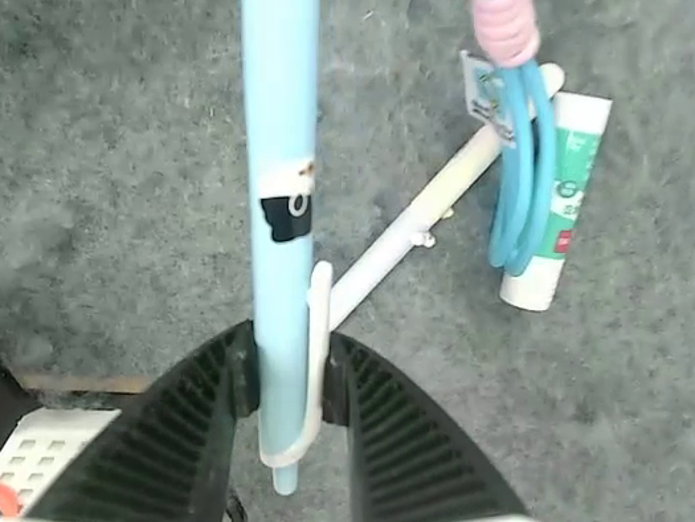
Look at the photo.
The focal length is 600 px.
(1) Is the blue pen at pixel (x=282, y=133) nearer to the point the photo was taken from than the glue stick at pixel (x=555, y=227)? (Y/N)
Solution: Y
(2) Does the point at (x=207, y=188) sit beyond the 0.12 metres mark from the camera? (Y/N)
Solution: Y
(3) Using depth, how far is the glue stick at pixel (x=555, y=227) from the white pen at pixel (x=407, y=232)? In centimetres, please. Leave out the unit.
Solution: 5.5
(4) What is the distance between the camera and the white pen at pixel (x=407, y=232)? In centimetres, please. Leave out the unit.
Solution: 23.1
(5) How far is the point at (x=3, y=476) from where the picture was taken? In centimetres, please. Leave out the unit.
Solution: 23.8
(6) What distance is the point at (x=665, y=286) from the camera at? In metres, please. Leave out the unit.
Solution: 0.257
